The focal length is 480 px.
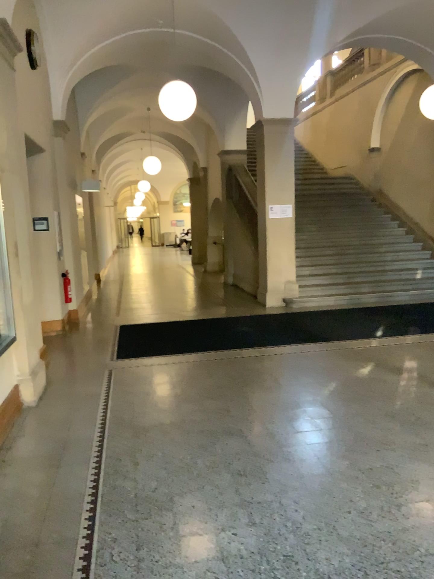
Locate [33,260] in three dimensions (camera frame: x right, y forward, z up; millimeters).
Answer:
(-1790, 4746, 226)

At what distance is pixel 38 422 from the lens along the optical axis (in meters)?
3.89

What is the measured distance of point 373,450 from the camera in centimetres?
326

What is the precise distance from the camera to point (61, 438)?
3584mm

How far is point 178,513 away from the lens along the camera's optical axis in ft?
8.60

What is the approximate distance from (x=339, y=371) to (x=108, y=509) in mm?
2954

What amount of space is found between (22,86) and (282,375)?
3711 mm

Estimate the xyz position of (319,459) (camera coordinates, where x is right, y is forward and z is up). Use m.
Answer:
(0.67, 3.16, -1.15)

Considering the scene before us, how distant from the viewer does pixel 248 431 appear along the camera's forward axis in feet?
11.9

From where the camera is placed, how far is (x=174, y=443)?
11.4ft

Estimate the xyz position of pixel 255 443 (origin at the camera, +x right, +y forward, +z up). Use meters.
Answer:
(0.28, 3.42, -1.13)

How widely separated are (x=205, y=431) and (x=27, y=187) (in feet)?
9.03

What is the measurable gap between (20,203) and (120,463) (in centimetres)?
243

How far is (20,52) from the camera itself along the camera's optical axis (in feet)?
14.4

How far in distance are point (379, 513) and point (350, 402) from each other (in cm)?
156

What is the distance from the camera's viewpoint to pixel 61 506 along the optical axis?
2729 millimetres

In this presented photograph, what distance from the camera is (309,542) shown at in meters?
2.36
